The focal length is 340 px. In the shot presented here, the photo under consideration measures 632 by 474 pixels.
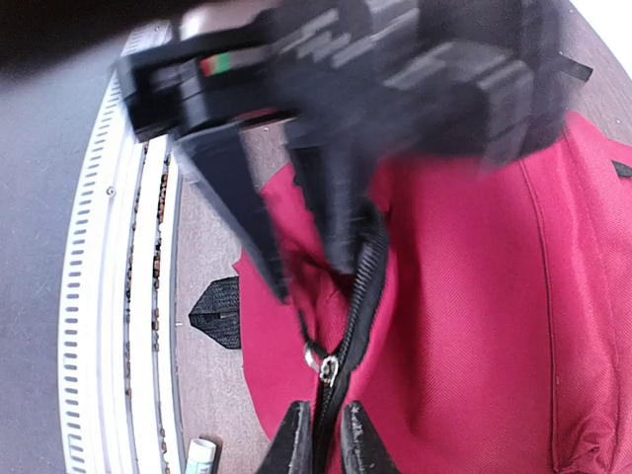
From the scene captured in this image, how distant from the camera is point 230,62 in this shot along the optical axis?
8.6 cm

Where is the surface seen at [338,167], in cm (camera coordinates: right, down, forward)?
(0.6, -2.4, 11.9)

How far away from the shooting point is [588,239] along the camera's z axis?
0.14m

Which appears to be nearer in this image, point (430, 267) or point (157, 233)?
point (430, 267)

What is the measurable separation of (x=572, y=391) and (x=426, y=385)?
0.08m

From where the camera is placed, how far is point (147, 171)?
0.994 ft

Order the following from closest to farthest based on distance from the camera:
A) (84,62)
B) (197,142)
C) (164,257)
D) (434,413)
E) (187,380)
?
(197,142) < (434,413) < (187,380) < (164,257) < (84,62)

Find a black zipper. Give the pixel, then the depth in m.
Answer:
(360,286), 0.118 m

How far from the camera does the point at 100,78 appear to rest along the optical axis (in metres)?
0.36

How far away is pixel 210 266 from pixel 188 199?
69mm

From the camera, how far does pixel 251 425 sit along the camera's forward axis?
0.22 metres

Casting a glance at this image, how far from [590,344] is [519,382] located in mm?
44

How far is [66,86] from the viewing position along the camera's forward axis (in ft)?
1.19

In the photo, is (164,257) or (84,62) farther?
(84,62)

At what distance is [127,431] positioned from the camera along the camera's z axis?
216 mm

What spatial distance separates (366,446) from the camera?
6.5cm

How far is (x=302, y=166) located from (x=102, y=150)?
0.964 ft

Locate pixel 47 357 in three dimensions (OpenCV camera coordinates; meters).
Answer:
(-0.263, 0.119, 0.233)
